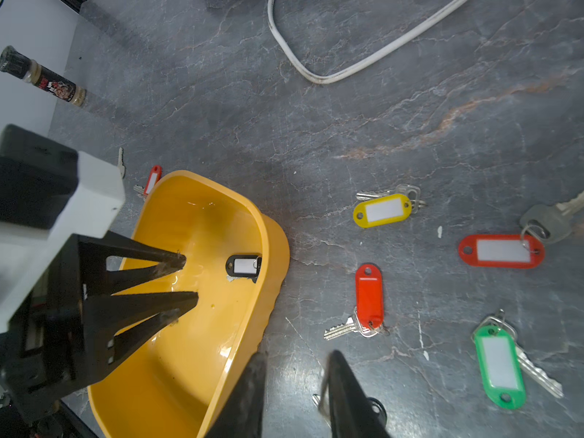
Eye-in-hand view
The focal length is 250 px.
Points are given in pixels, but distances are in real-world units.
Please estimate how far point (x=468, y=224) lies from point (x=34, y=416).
They're about 30.2cm apart.
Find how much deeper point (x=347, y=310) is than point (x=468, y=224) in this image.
3.0cm.
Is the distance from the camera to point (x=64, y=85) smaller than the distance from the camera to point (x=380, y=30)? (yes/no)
No.
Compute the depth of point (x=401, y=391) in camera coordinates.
I'd estimate 19.1cm.
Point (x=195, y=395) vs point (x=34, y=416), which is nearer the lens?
Point (x=34, y=416), I think.
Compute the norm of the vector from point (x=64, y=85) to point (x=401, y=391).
That's roughly 68.5cm.
